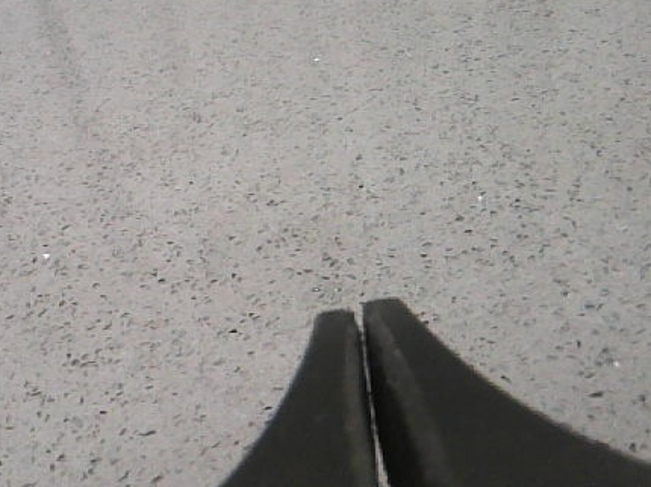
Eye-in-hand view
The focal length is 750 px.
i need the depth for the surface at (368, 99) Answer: about 32 cm
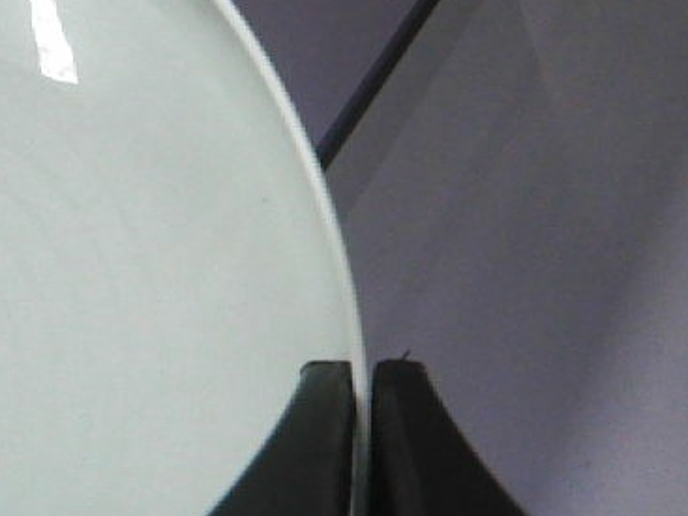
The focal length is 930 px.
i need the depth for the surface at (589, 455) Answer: about 111 cm
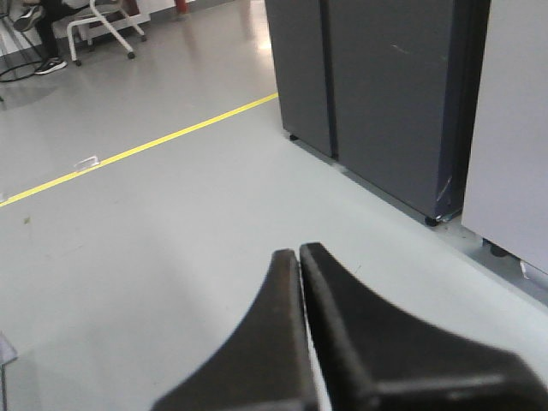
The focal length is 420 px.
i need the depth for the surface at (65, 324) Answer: about 127 cm
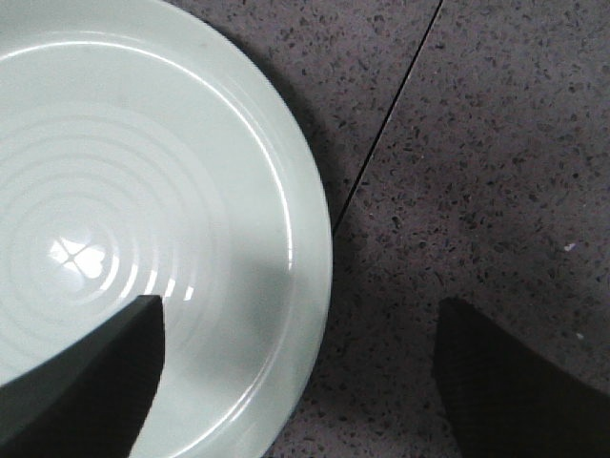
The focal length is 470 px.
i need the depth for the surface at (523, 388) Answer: about 8 cm
